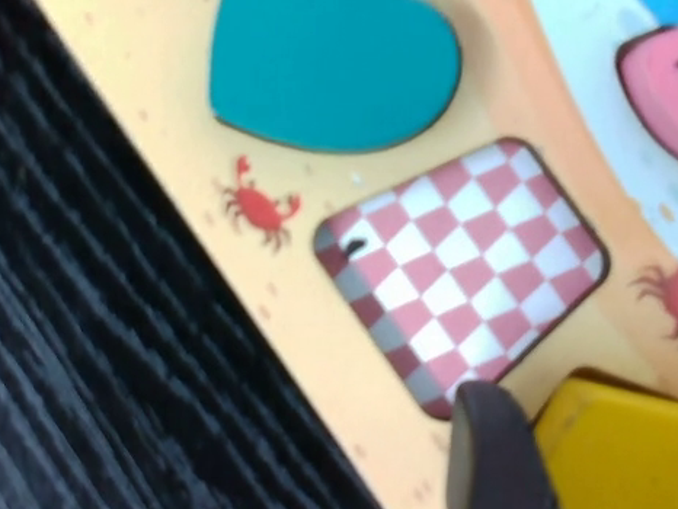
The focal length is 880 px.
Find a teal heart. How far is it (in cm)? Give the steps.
Position in the image: (329, 23)
Edges: (214, 22), (448, 22)
Apparent size = 448 − 214 = 234 px
Real size ≈ 3.4 cm
Distance from the camera = focal length × real size / apparent size = 880 × 3.4 / 234 = 12.8 cm
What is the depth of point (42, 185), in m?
0.137
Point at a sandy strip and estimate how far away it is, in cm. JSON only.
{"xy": [178, 96], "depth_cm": 13.4}
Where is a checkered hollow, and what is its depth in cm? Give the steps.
Position in the image: (460, 271)
Edges: (368, 331), (563, 196)
Apparent size = √((563 − 368)² + (331 − 196)²) = 237 px
Real size ≈ 3.5 cm
Distance from the camera = focal length × real size / apparent size = 880 × 3.5 / 237 = 13.0 cm
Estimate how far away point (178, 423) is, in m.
0.134
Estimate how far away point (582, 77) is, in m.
0.130
